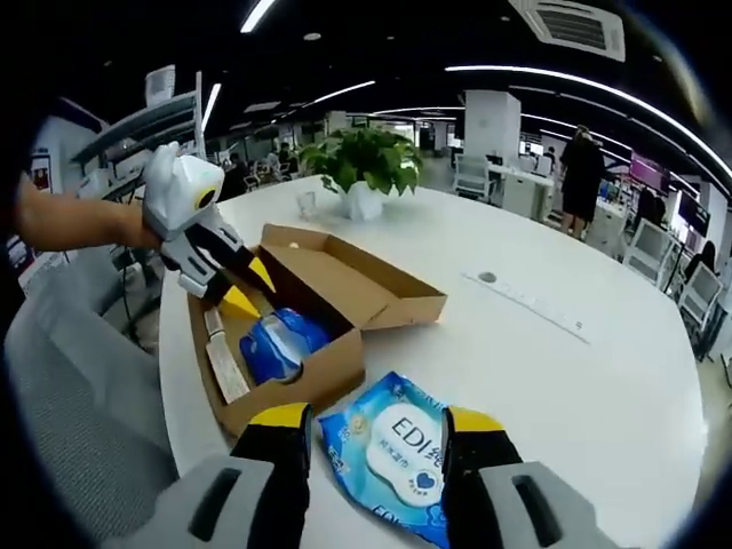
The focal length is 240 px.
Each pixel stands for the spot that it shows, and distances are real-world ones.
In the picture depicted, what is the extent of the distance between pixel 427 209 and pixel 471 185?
8.354 ft

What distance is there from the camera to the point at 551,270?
483 mm

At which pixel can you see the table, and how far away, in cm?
[572, 378], 24.5 cm

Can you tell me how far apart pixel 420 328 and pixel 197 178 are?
1.091 ft

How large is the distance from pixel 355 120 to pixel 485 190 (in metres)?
4.786

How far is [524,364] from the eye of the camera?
0.280 m

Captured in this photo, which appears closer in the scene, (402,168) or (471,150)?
(402,168)

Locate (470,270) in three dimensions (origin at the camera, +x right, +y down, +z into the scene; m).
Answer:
(0.200, -0.049, 0.480)

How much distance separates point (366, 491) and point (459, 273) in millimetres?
417

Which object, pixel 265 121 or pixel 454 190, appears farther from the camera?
pixel 265 121

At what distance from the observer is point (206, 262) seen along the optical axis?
201mm

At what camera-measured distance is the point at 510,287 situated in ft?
1.395

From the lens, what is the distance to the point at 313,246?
1.579 feet

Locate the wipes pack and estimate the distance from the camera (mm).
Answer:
(395,463), 167 mm

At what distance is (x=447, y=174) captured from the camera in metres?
4.211

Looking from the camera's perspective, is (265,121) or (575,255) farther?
(265,121)

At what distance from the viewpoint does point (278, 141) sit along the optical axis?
16.771ft

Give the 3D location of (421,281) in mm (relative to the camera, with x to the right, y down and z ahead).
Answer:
(68, -18, 353)

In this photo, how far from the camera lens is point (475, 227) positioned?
695 millimetres
